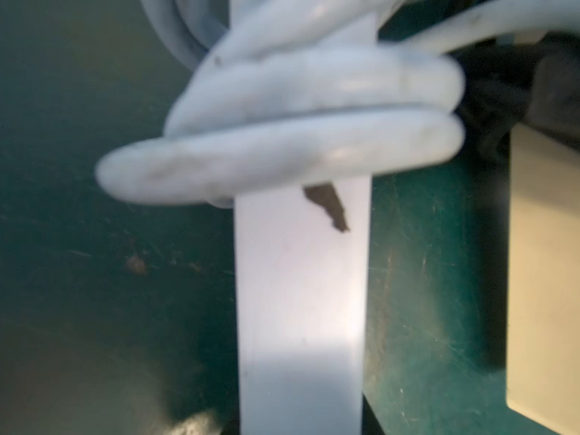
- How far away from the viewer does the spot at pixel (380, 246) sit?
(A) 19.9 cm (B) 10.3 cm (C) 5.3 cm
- (B) 10.3 cm
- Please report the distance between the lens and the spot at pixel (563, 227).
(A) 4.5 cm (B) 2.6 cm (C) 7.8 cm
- (C) 7.8 cm
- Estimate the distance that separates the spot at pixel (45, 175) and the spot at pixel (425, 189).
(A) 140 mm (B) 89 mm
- (A) 140 mm
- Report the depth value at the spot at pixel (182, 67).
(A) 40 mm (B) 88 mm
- (B) 88 mm
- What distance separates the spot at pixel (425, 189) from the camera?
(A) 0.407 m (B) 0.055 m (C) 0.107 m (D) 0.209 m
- (C) 0.107 m
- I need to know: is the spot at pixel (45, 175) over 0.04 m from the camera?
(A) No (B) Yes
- (B) Yes
